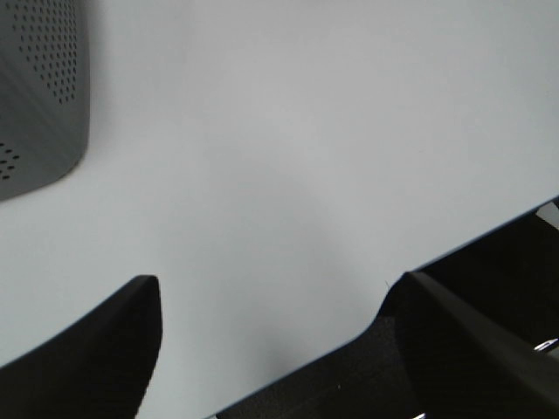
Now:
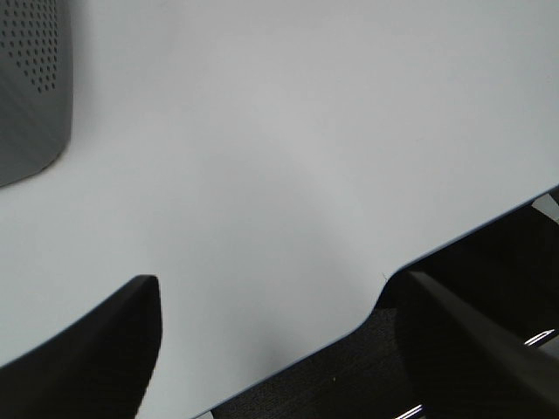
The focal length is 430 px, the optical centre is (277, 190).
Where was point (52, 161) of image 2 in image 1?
[69, 168]
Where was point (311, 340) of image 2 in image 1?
[315, 344]
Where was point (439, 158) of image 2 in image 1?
[442, 169]
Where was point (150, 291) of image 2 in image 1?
on the gripper
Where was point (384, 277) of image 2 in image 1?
[387, 284]
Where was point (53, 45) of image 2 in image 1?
[72, 58]
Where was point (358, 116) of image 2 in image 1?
[364, 128]
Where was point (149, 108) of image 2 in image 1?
[162, 119]
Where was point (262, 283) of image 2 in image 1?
[269, 289]
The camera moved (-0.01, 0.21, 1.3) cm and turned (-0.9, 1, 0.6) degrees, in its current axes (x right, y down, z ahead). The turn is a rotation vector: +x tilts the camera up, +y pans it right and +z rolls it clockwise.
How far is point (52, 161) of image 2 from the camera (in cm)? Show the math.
Match in image 1: (69, 168)
Lens distortion: small
Corrected for the turn = (69, 168) rotated by (0.9, -1, -0.6) degrees = (59, 163)
Disparity in x = 59 − 52 = 7 px, too small to triangulate
Depth by eye ≈ 38.9 cm
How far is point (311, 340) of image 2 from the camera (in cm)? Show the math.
Match in image 1: (315, 344)
Lens distortion: small
Corrected for the turn = (315, 344) rotated by (0.9, -1, -0.6) degrees = (309, 336)
Disparity in y = 336 − 340 = -4 px, too small to triangulate
Depth by eye ≈ 32.1 cm
